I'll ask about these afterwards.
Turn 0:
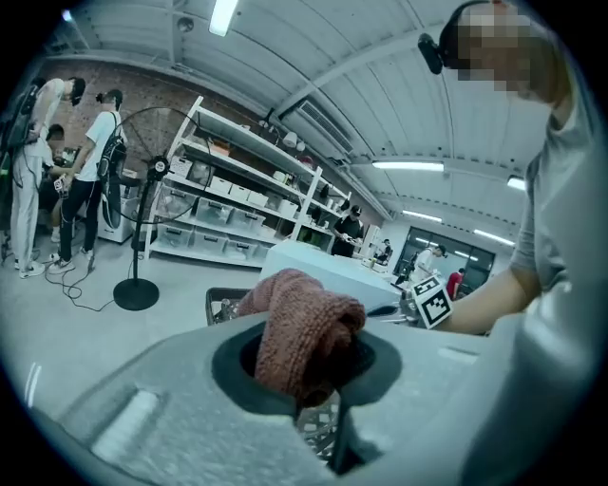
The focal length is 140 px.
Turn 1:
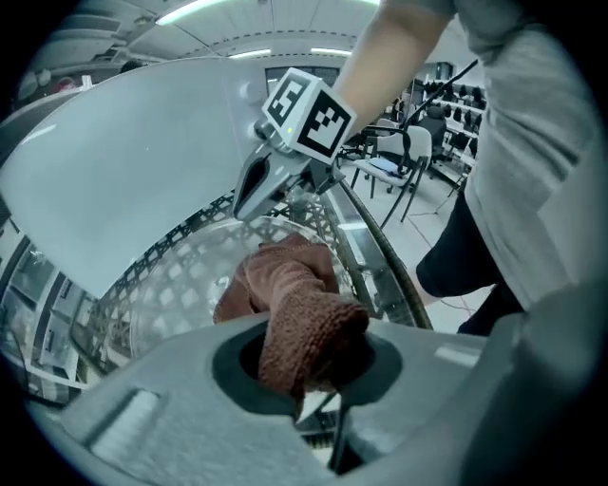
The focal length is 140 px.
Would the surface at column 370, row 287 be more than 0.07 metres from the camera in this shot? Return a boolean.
true
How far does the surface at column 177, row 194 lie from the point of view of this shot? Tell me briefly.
Maybe 0.19 metres.
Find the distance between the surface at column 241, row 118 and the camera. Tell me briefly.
The surface at column 241, row 118 sits about 0.21 metres away.
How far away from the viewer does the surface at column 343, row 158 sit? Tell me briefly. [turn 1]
Maybe 2.29 metres.
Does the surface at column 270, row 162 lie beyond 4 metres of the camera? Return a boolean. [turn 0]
false
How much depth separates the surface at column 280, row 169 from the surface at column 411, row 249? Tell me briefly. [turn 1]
The surface at column 411, row 249 is farther by 0.82 metres.
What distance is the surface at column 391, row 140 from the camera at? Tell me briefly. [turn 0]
It's roughly 1.96 metres from the lens.
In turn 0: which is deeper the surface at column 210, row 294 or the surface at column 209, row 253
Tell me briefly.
The farther one is the surface at column 209, row 253.
